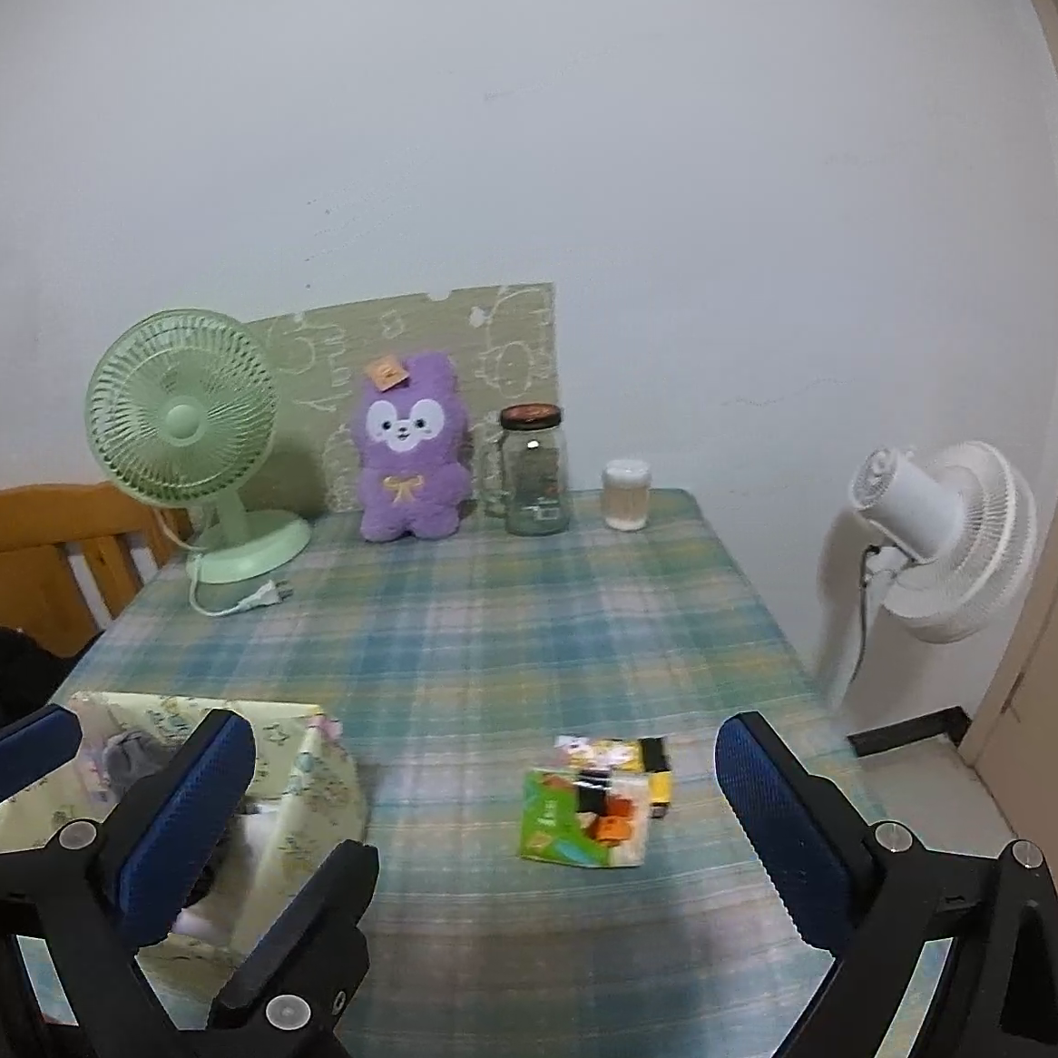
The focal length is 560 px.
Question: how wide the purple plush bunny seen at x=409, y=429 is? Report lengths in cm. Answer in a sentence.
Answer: Edge to edge, the purple plush bunny seen at x=409, y=429 spans 12.4 centimetres.

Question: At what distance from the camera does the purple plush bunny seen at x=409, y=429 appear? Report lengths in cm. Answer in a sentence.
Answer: The purple plush bunny seen at x=409, y=429 lies at roughly 63.6 centimetres from the camera.

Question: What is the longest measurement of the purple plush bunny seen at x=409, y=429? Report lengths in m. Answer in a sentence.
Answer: End to end, the purple plush bunny seen at x=409, y=429 spans about 0.219 metres.

